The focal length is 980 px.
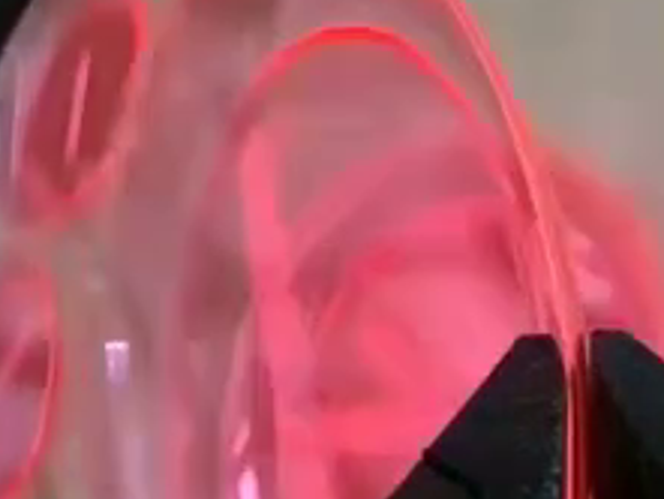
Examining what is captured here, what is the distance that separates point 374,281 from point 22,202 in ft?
1.13

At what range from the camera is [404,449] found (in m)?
0.27

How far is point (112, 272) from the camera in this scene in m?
0.50

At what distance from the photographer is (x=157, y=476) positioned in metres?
0.43

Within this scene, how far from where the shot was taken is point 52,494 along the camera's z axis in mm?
497

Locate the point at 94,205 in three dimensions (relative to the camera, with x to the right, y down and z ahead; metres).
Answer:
(-0.120, -0.023, 0.527)

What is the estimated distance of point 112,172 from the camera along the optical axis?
522mm

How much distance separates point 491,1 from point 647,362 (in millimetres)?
222

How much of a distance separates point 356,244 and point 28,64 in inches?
14.98

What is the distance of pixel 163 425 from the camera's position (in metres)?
0.44

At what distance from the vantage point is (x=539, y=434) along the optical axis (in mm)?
77

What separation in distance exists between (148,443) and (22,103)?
26.3 cm

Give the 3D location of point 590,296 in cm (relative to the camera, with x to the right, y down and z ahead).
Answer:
(6.7, 1.2, 24.6)

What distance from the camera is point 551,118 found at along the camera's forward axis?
0.884 feet

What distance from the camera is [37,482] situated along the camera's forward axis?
0.51 metres

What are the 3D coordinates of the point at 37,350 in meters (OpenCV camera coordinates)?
(-0.150, 0.052, 0.538)
